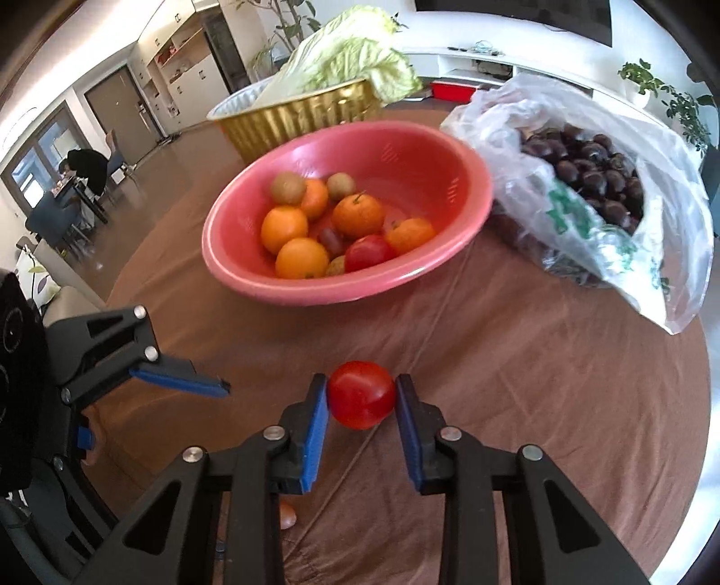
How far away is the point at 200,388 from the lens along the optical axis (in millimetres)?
121

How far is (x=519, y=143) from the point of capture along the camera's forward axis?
164 mm

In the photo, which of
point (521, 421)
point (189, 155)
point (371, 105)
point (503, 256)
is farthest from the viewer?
point (189, 155)

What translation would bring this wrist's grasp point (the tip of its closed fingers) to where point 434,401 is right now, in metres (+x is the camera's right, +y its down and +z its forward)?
(0.037, 0.010, 0.006)

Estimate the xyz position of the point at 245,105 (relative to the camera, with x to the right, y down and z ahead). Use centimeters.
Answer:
(-18.0, -32.1, 31.0)

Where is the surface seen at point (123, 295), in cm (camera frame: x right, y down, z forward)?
(-29.5, -2.1, 24.8)

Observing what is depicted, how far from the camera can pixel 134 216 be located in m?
1.732

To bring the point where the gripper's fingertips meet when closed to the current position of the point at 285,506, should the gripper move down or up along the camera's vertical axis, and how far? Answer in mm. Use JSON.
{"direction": "down", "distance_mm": 62}

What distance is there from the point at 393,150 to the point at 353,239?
0.308 ft

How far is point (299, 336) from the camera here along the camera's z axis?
0.170 metres

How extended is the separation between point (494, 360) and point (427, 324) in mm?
44

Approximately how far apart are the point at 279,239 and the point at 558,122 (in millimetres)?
305

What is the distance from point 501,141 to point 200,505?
24.2cm

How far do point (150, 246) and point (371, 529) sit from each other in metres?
0.396

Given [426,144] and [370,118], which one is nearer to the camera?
[426,144]

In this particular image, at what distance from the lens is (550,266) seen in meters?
0.153

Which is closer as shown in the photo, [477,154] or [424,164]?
[477,154]

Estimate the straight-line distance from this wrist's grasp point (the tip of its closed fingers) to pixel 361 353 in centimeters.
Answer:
3.1

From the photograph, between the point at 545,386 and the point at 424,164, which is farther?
the point at 424,164

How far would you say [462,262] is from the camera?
177 millimetres

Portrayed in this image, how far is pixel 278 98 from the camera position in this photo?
22.2 centimetres

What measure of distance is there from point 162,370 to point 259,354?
2.62 inches

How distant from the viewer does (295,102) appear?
20.4 cm

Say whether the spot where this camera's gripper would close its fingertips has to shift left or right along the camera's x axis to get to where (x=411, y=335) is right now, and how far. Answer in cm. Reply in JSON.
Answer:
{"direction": "right", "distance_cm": 2.8}

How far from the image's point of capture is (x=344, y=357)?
0.516 ft

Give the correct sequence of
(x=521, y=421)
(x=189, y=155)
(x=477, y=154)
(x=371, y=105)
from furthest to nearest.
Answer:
(x=189, y=155) → (x=371, y=105) → (x=477, y=154) → (x=521, y=421)

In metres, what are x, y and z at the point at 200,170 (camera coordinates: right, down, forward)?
(-1.296, -1.143, 1.729)
